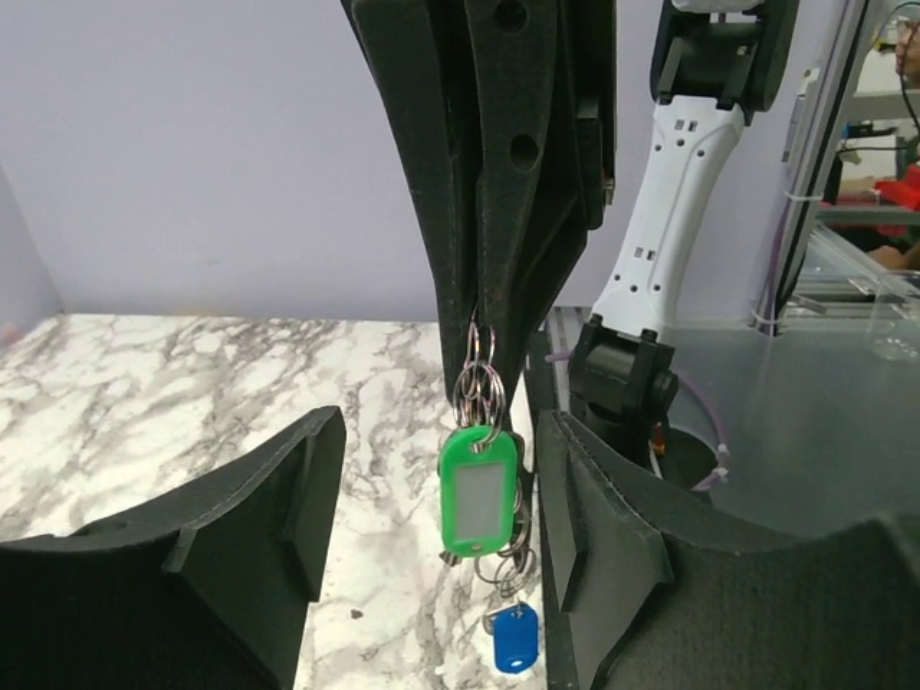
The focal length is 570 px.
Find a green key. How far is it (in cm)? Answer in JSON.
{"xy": [477, 480], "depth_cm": 15.8}
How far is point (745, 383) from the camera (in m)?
0.667
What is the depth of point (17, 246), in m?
0.783
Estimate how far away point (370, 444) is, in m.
0.582
